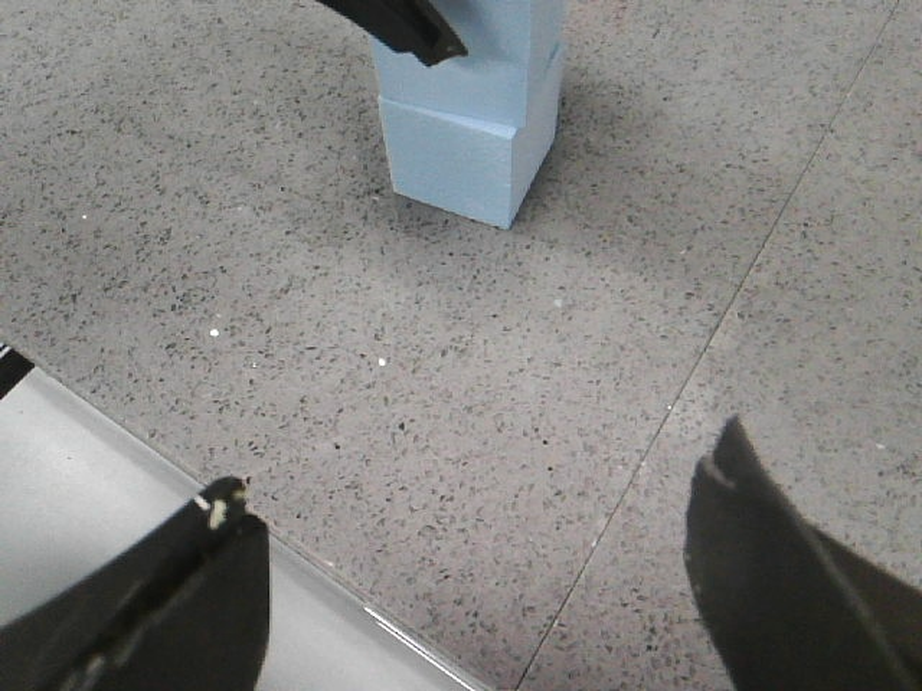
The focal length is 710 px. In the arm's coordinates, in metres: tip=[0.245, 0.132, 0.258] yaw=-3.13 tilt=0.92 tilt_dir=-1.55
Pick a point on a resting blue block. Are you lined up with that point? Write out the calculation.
Resting blue block: pixel (468, 123)
Going straight down, the gripper lands at: (485, 655)
Offset right in the image ≈ 0.000 m
Offset up in the image ≈ 0.183 m
Image right, in the arm's axes = (cos(yaw), sin(yaw)) = (cos(-3.13), sin(-3.13)) = (-1.000, -0.012)
Image up, in the arm's axes = (-sin(yaw), cos(yaw)) = (0.012, -1.000)
Move = offset right * image right + offset up * image up = 0.000 * (-1.000, -0.012) + 0.183 * (0.012, -1.000) = (0.002, -0.183) m
Goal = tip + move = (0.245, 0.132) + (0.002, -0.183) = (0.247, -0.051) m
Distance to move = sqrt(0.002^2 + (-0.183)^2) = 0.183 m
Lined up (within 0.02 m)? 0.183 >= 0.02, so no
